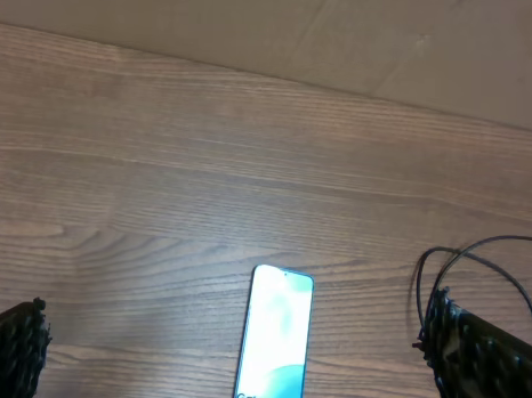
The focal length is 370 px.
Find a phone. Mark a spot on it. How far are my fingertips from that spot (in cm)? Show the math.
Where the fingertips would meet: at (222, 324), depth ≈ 9.5 cm
Phone: at (272, 370), depth ≈ 40.7 cm
Ahead = object depth − fingertip depth = 40.7 − 9.5 = 31.2 cm
Right of the fingertips ≈ 5.2 cm
Down from the fingertips ≈ 16.1 cm
Total distance = √(ahead² + right² + down²) = √(31.2² + 5.2² + 16.1²) = 35.5 cm
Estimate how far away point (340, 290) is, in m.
0.462
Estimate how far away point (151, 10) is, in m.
0.442
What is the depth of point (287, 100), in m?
0.536
